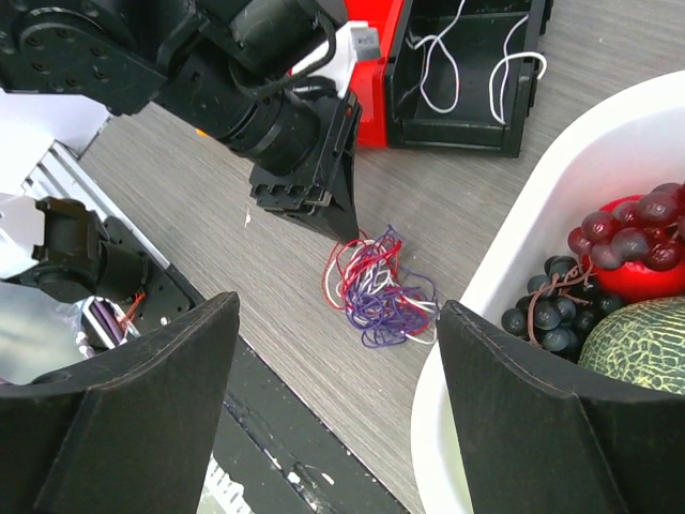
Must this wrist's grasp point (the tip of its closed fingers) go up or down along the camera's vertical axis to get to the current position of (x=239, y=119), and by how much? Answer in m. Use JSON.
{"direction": "up", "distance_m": 0.101}

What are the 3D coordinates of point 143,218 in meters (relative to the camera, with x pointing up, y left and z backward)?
(0.048, 0.257, -0.534)

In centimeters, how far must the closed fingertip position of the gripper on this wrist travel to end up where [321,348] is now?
26.4

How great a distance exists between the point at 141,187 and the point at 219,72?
0.38m

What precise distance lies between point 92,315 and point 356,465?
382 mm

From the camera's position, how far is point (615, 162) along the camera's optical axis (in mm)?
252

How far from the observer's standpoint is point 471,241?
37.8cm

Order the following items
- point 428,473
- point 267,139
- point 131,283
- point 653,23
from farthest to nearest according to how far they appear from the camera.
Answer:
1. point 131,283
2. point 653,23
3. point 267,139
4. point 428,473

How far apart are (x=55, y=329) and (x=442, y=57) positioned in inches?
22.82

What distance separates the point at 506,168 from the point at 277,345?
277 millimetres

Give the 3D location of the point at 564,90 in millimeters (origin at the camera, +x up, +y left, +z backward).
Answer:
(153, -203, -382)

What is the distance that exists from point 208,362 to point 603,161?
0.25 meters

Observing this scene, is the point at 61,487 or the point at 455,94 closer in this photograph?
the point at 61,487

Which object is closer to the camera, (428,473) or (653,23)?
(428,473)

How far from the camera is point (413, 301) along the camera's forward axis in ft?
1.16

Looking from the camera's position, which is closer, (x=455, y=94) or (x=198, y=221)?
(x=455, y=94)

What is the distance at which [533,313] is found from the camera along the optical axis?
0.27 m

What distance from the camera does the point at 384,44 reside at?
0.37 meters

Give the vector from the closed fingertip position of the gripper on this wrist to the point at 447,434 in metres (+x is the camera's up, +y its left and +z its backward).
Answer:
(-0.077, -0.058, -0.074)

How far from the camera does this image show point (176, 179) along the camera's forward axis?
1.742 feet

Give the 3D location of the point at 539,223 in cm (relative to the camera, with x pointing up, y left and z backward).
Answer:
(1.9, -11.2, -23.8)

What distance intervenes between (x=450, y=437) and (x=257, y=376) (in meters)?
0.24

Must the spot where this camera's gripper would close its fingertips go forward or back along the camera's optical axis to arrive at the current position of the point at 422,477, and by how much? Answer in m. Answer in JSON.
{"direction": "forward", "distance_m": 0.059}

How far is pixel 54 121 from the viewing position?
2.061ft

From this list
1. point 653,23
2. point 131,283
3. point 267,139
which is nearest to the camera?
point 267,139

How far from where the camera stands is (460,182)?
0.40 m

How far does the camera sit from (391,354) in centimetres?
37.8
